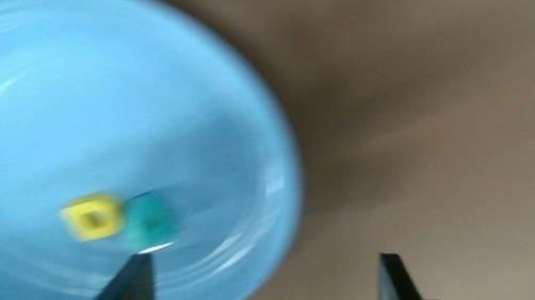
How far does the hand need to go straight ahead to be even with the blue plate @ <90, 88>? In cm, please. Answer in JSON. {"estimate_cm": 2.9}
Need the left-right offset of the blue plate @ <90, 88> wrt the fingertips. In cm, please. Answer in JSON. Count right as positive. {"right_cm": -8.2}
